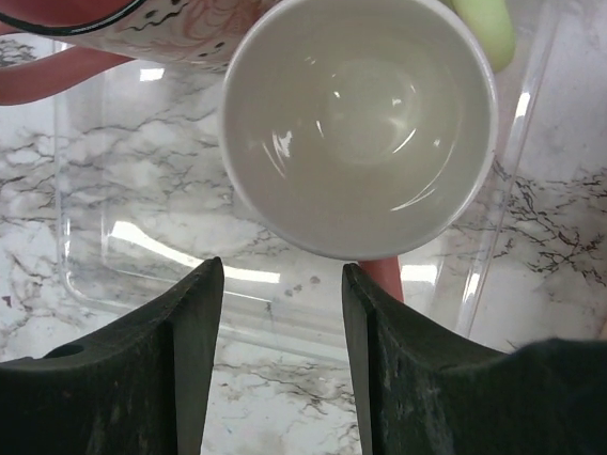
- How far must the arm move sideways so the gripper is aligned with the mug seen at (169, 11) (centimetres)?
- Roughly 3.1 centimetres to the left.
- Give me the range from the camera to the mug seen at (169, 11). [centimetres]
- I'd say 11.9 centimetres.
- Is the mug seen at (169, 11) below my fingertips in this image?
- No.
